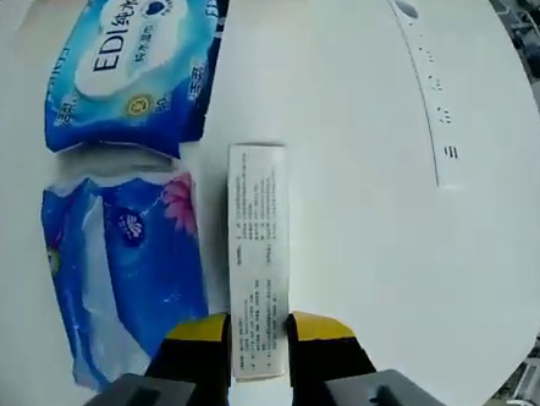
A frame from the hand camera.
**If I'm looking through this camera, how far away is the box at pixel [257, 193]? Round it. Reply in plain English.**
The range from the camera to the box at pixel [257, 193] is 0.11 m.

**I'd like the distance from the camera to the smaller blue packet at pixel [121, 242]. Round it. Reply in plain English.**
The smaller blue packet at pixel [121, 242] appears at a camera distance of 0.11 m.

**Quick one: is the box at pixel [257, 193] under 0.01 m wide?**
no

